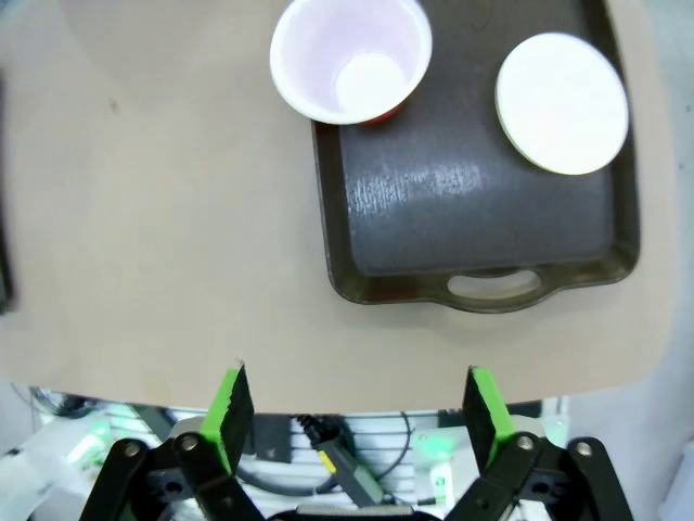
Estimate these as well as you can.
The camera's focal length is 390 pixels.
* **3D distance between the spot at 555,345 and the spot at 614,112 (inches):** 8.7
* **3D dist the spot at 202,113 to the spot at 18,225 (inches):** 13.4
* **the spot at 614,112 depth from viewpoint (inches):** 9.6
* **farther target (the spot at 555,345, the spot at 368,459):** spot at 368,459
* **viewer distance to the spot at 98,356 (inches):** 16.8
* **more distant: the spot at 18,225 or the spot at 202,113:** spot at 18,225
